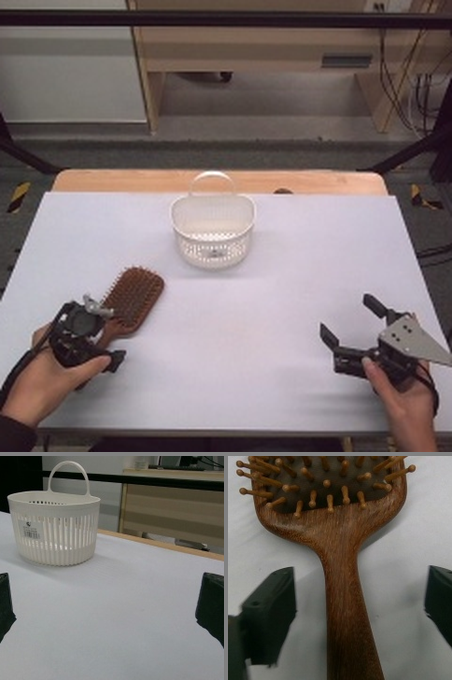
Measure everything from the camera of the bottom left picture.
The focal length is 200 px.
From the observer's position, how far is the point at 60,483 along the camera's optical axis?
63.76 inches

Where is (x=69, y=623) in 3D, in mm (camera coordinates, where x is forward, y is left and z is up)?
(214, 46, -60)

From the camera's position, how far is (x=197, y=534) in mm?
1405

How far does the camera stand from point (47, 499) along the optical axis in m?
0.388

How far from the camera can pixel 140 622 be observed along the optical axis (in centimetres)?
22.8

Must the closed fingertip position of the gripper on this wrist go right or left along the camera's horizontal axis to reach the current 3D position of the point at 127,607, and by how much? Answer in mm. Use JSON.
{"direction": "right", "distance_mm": 23}

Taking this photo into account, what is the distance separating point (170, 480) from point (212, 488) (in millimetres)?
191

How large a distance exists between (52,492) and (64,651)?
12.08 inches

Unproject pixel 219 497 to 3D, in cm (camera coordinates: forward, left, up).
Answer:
(125.5, -61.7, 40.8)

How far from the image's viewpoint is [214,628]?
9.1 centimetres

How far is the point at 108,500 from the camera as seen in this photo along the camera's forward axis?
1521 mm

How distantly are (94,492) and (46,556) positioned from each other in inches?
53.01

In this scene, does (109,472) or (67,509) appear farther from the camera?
(109,472)

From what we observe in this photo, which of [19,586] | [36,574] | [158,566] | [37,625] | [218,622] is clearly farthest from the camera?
[158,566]

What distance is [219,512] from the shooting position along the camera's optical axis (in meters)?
1.291

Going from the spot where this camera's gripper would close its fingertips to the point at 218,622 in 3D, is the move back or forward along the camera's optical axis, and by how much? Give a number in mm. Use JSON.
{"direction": "back", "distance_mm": 24}

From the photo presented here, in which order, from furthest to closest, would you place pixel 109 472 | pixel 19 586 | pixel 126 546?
pixel 109 472, pixel 126 546, pixel 19 586

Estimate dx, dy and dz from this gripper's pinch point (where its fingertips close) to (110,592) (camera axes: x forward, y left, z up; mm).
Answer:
(161, -3, -27)

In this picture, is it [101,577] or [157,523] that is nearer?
[101,577]

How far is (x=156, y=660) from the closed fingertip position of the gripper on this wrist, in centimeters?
11.4

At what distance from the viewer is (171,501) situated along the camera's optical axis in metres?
1.368

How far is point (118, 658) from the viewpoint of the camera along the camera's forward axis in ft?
0.598

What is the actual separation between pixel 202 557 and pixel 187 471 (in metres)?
1.041

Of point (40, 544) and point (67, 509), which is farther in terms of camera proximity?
point (40, 544)

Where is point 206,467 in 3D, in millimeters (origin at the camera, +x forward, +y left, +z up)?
(1747, -760, 815)

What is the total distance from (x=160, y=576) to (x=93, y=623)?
0.491 ft

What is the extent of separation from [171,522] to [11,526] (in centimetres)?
116.0
